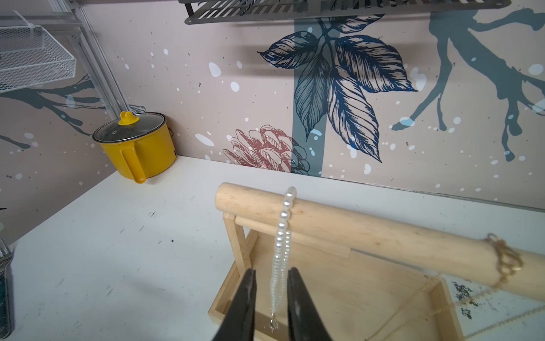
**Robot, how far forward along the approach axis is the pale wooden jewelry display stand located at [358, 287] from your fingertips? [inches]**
The forward distance from the fingertips along the tool axis to the pale wooden jewelry display stand located at [358, 287] is 5.2 in.

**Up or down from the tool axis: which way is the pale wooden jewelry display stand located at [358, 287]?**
In the gripper's own frame, pointing straight at the pale wooden jewelry display stand located at [358, 287] requires the gripper to move down.

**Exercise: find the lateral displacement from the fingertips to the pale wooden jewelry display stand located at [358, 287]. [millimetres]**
With respect to the gripper tips, the lateral displacement of the pale wooden jewelry display stand located at [358, 287] is 137 mm to the right.

